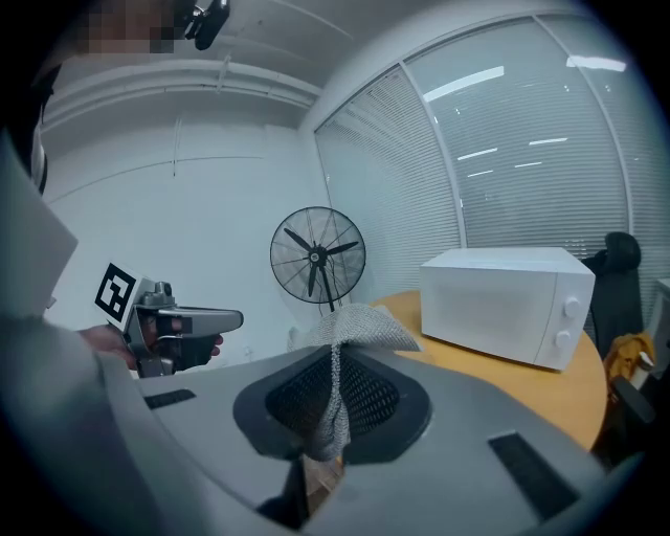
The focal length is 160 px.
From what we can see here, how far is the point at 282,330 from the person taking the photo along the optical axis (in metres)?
1.363

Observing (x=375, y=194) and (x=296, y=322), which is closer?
(x=375, y=194)

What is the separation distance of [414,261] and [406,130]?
2.965 ft

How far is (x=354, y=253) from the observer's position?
1.210m

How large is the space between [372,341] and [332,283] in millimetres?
1217

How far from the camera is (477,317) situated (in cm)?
31.5

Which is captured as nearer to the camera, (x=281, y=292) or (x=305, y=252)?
(x=305, y=252)

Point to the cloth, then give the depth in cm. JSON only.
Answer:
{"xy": [354, 336], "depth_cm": 10.2}

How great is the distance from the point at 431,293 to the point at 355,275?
2.660 ft

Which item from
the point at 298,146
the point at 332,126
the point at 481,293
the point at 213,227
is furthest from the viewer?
the point at 298,146

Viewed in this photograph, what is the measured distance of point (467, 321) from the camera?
341 millimetres

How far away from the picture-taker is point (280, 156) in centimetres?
135.1

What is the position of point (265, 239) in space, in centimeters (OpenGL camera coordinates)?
(-62.1, 24.6, -129.6)

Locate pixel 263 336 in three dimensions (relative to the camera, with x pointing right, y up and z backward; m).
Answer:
(-0.649, -0.608, -1.260)

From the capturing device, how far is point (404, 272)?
3.750 feet

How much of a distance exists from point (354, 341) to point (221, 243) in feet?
4.492

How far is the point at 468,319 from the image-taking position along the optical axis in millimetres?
338

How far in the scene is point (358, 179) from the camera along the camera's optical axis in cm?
120.4
